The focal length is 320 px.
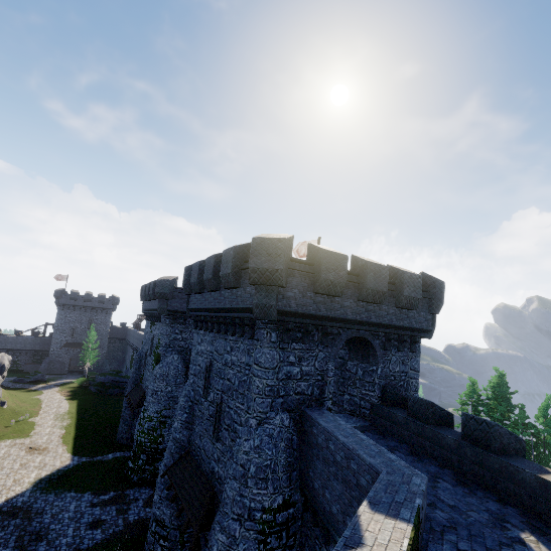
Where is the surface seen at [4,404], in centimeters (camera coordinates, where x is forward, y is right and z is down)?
(3893, -3179, 1544)

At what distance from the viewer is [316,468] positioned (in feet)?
35.9

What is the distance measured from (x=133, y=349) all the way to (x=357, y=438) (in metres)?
64.5

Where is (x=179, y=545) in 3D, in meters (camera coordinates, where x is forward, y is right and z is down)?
(16.17, -4.91, 14.03)

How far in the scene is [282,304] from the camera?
1249cm

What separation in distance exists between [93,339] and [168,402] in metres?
44.8

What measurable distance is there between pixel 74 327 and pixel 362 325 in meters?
72.4

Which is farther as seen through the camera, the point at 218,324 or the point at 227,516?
the point at 218,324

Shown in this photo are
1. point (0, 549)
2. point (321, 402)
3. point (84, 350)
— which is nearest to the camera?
point (321, 402)

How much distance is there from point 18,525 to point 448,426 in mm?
25536

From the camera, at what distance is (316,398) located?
44.1 ft

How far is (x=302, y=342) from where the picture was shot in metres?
13.3

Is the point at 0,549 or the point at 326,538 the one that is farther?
the point at 0,549

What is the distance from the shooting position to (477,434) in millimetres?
9763

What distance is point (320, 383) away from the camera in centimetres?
1362

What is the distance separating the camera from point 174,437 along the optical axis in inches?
733

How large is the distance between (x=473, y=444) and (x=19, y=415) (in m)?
48.2

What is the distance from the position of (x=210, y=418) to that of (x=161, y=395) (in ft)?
46.9

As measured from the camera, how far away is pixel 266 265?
39.9 ft

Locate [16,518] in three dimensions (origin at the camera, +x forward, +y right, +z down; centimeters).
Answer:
(2036, -1624, 1541)

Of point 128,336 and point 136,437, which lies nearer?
point 136,437

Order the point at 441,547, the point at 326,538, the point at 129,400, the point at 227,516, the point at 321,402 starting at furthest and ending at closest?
the point at 129,400, the point at 321,402, the point at 227,516, the point at 326,538, the point at 441,547

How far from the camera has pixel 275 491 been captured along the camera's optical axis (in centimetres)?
1126
